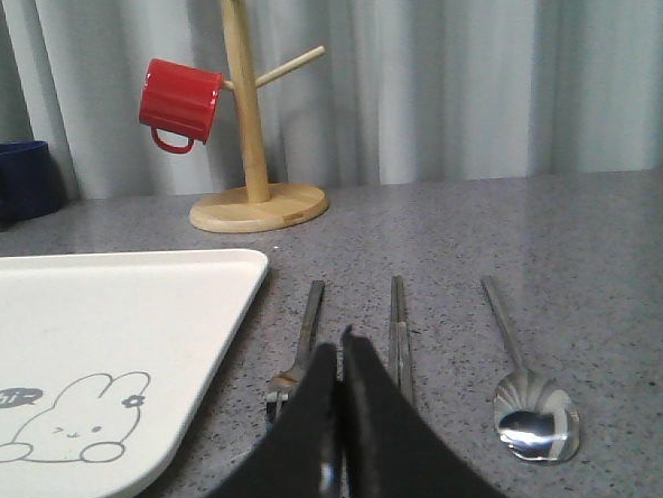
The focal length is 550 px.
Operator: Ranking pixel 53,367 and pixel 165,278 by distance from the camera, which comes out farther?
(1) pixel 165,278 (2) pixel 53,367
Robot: (1)
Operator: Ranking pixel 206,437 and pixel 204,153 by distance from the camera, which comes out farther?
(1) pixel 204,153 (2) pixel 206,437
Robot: (1)
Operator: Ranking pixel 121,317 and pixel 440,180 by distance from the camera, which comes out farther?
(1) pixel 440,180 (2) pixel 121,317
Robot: (1)
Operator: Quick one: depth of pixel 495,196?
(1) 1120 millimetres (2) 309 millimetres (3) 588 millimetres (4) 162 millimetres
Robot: (3)
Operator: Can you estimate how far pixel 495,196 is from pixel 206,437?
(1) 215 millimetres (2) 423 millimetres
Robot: (2)
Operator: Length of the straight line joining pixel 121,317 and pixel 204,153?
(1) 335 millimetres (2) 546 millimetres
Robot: (1)
